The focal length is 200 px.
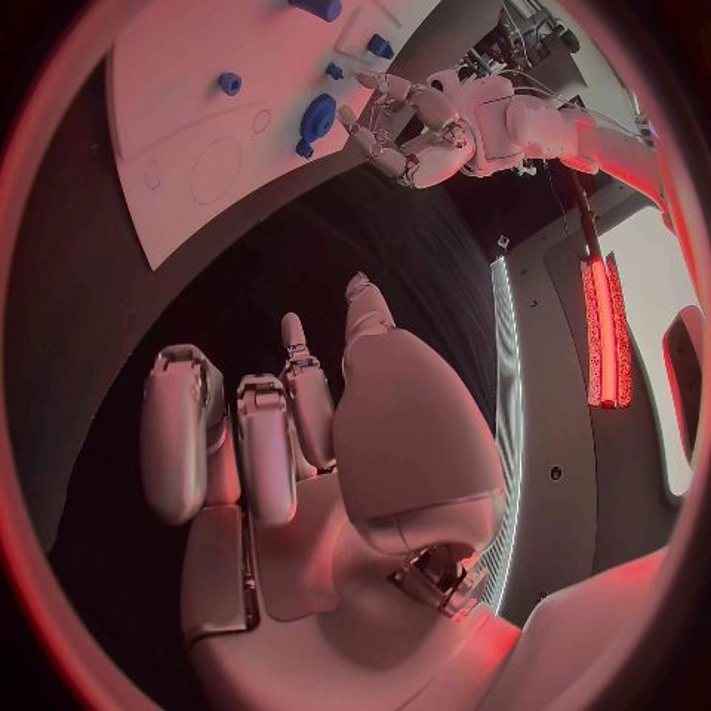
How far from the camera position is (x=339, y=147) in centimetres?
33.1

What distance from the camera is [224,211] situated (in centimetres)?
19.7

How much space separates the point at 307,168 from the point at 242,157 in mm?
183

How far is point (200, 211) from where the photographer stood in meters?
0.159

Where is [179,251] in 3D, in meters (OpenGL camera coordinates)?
(-0.193, 0.095, -0.166)

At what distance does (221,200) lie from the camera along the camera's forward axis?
17.8 centimetres

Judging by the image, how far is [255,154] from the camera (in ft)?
0.559

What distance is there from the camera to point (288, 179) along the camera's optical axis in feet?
0.924

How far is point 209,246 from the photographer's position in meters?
0.216

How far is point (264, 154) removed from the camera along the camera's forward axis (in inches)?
7.19

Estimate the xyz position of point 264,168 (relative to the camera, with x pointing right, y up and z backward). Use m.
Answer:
(-0.113, 0.196, -0.203)
